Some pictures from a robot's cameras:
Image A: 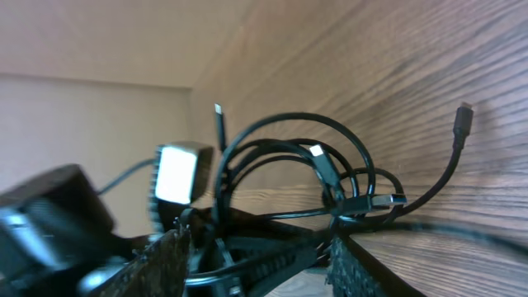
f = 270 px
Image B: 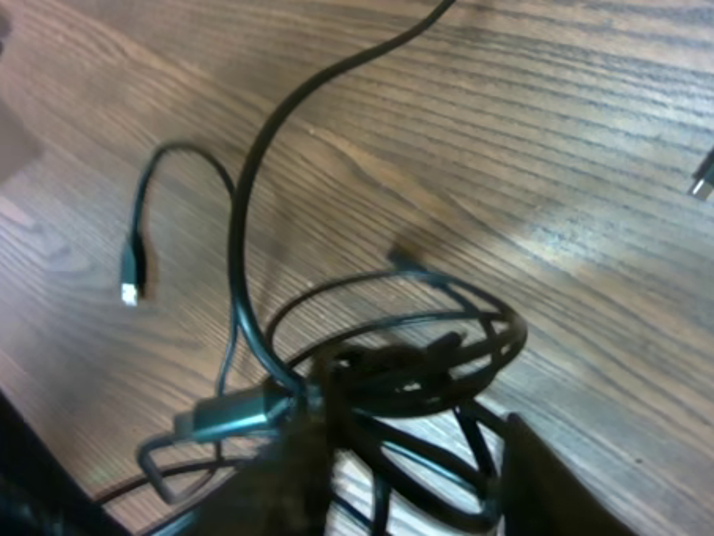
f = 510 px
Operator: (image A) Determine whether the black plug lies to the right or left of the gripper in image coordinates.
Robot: right
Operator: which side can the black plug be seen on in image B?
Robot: left
